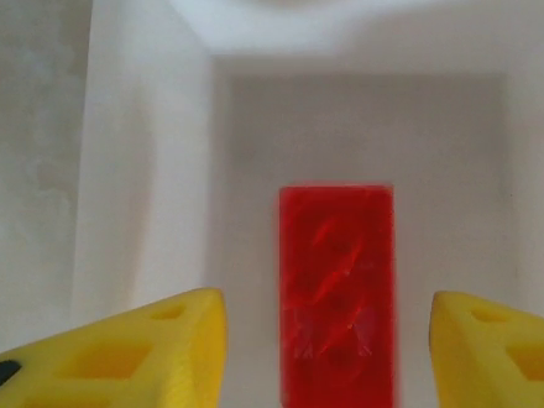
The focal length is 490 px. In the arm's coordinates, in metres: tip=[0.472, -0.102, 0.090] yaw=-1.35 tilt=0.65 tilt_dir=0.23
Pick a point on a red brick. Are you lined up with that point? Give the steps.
Red brick: pixel (336, 301)
Going straight down, the gripper lands at: (328, 301)
Error right in the image ≈ 0.002 m
Error up in the image ≈ 0.000 m
Image right, in the arm's axes = (cos(yaw), sin(yaw)) = (cos(-1.35), sin(-1.35)) = (0.219, -0.976)
Image up, in the arm's axes = (-sin(yaw), cos(yaw)) = (0.976, 0.219)
Move = error right · image right + error up · image up = 0.002 · (0.219, -0.976) + 0.000 · (0.976, 0.219) = (0.000, -0.002) m
Goal = tip + move = (0.472, -0.102) + (0.000, -0.002) = (0.472, -0.104) m
Length of the move = √(0.000² + (-0.002)²) = 0.002 m
Lined up (within 0.02 m)? 0.002 < 0.02, so yes
